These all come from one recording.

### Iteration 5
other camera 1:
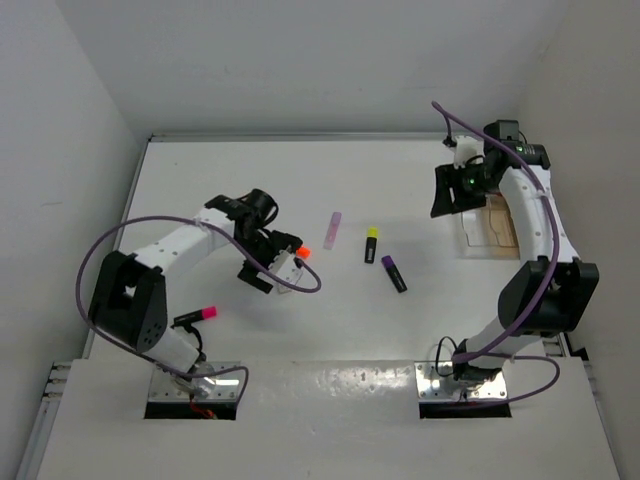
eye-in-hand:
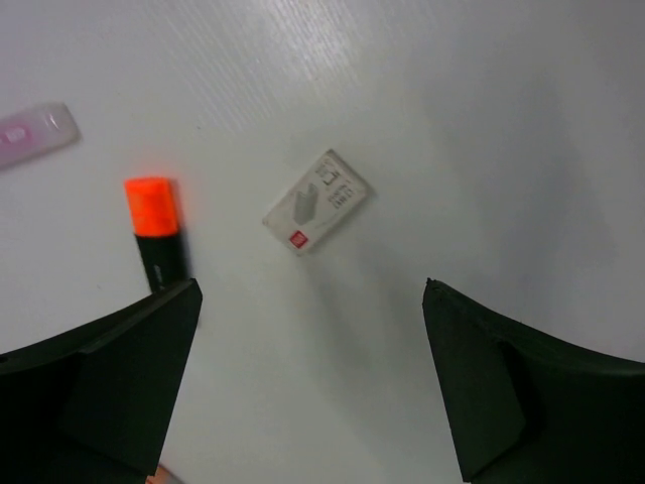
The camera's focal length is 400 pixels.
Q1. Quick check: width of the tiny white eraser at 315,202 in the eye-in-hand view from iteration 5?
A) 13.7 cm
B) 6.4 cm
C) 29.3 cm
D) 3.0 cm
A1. D


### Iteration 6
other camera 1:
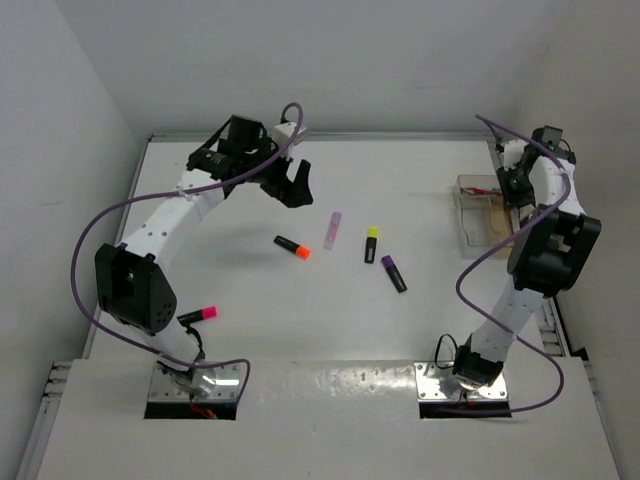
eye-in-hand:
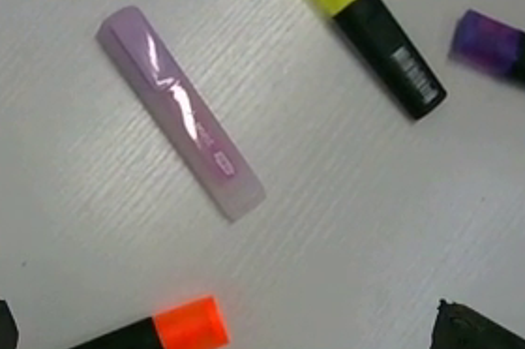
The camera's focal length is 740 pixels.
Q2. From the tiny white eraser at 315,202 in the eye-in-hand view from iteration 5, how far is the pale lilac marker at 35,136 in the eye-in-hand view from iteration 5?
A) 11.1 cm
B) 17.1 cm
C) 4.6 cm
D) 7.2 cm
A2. B

